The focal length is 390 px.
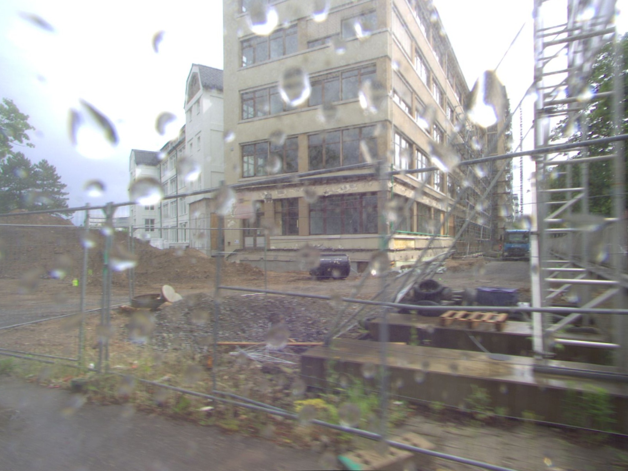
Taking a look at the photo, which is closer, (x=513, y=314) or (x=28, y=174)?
(x=513, y=314)

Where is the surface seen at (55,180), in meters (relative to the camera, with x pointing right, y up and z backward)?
(-46.67, 9.50, -73.15)

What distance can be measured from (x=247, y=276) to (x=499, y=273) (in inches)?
556

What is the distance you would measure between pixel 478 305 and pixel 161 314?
5.95 metres

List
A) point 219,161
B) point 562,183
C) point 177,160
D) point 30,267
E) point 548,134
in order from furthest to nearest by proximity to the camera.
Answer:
point 177,160, point 219,161, point 562,183, point 30,267, point 548,134

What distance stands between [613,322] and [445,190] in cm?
3660

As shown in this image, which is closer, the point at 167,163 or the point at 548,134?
the point at 548,134

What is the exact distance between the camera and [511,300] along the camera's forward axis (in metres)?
6.53

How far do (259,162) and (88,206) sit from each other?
29.2 metres

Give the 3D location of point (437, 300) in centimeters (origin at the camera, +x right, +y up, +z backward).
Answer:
(203, -103, -621)

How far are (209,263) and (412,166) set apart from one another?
16874 mm

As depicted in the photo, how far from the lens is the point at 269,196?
28.2m

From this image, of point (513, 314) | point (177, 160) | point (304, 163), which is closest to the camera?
point (513, 314)

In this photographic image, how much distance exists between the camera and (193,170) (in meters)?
44.8

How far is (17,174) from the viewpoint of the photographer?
7172cm

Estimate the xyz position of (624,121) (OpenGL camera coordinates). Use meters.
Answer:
(2.59, 0.91, -3.08)

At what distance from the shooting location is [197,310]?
24.9 feet

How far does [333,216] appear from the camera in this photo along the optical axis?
30.5m

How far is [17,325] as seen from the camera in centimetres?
761

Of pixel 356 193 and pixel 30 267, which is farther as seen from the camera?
pixel 356 193

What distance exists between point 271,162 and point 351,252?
9021 millimetres

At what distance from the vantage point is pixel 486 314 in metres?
6.44

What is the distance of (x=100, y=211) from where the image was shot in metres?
4.59
